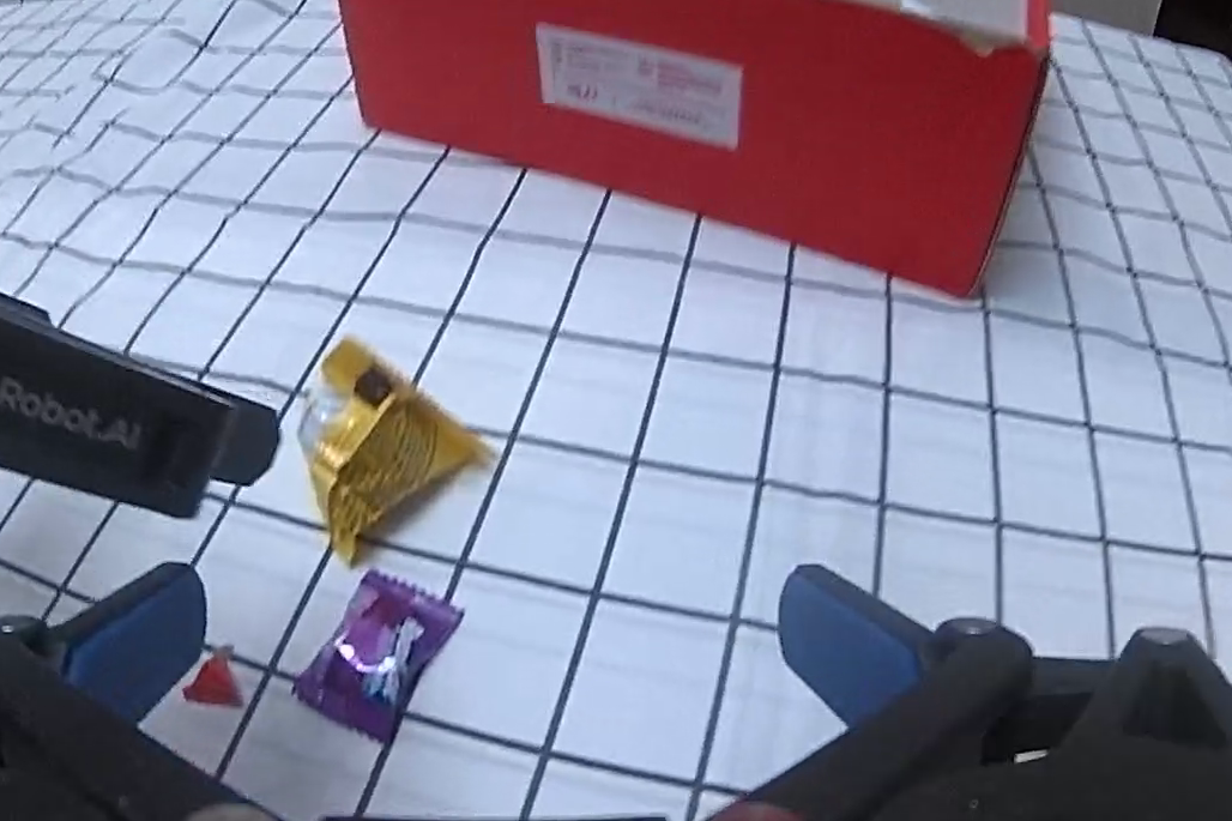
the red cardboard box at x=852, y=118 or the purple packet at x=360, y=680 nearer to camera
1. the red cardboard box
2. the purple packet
2. the purple packet

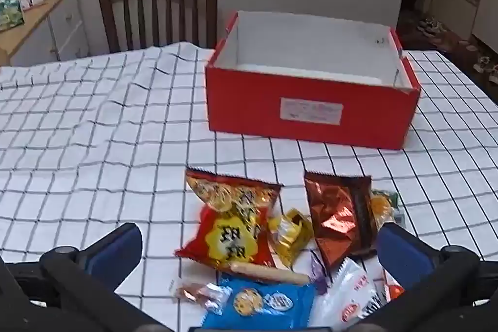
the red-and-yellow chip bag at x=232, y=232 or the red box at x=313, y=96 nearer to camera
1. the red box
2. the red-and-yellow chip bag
2. the red-and-yellow chip bag

